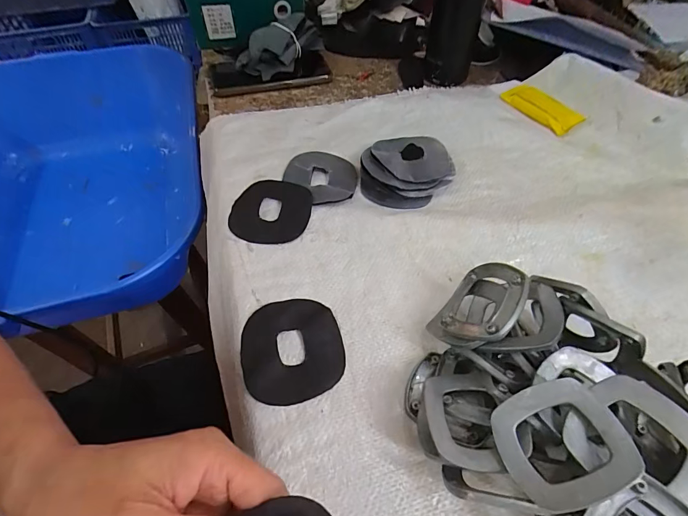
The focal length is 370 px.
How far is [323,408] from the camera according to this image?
258mm

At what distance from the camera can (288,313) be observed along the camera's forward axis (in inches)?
11.98

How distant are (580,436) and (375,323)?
15.0 centimetres

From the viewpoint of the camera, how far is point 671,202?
1.223 feet

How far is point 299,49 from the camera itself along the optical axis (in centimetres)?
54.7

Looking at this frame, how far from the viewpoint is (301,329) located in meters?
0.294

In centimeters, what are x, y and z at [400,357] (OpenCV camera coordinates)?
(4.3, 7.6, 28.4)

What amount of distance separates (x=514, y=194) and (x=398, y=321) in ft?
0.666

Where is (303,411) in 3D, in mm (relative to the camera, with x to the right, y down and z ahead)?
(-28, 107, 258)

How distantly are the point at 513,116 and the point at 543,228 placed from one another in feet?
0.670

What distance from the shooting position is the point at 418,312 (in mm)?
310

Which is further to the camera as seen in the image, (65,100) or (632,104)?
(65,100)

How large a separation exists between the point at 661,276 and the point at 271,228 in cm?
35.2

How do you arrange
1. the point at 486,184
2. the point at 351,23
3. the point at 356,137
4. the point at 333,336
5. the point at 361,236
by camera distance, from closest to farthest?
the point at 333,336
the point at 361,236
the point at 486,184
the point at 356,137
the point at 351,23

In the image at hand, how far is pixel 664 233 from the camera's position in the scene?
347 mm

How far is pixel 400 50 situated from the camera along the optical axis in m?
0.631

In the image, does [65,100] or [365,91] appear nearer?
[365,91]

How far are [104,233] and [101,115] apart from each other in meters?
0.290

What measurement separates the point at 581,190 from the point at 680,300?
0.137 m

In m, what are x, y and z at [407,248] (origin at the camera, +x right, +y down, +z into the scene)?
(0.060, -0.009, 0.346)

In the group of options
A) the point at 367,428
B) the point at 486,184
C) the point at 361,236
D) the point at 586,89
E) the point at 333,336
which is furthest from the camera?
the point at 586,89

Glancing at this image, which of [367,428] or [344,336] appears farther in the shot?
[344,336]

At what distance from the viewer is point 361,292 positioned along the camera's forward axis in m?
0.317
